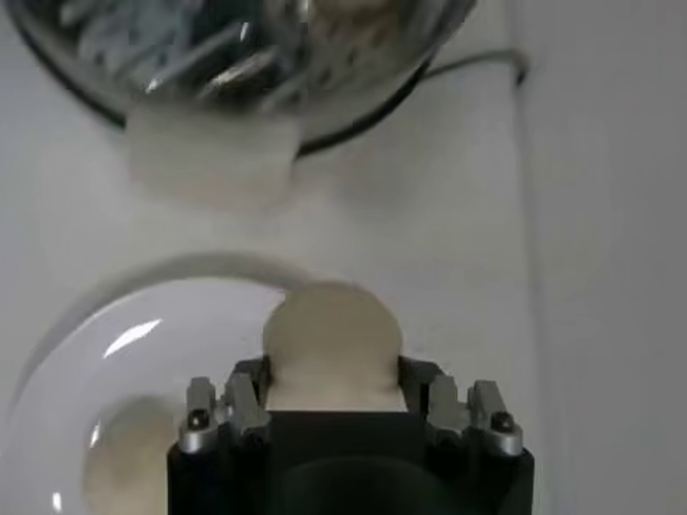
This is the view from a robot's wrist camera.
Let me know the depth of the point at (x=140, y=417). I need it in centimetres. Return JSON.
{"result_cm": 38.2}
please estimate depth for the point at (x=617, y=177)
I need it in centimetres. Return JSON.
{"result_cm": 38.3}
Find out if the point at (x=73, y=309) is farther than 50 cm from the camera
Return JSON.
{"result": false}
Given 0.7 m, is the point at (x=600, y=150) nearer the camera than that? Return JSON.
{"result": true}
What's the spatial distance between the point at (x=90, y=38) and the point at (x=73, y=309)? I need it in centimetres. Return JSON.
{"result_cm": 22.8}
